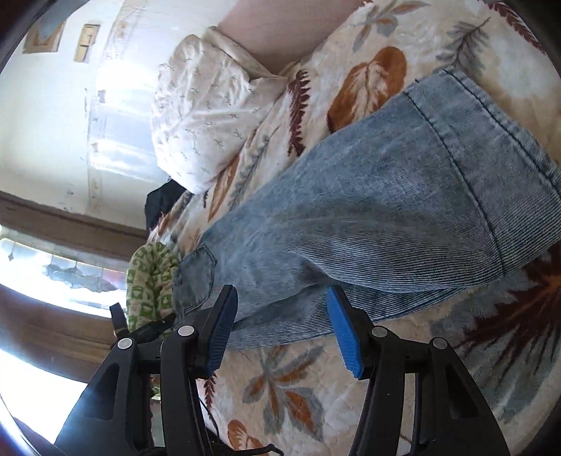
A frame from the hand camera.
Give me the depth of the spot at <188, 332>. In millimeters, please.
74
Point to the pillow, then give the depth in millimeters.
<207, 119>, 382 mm
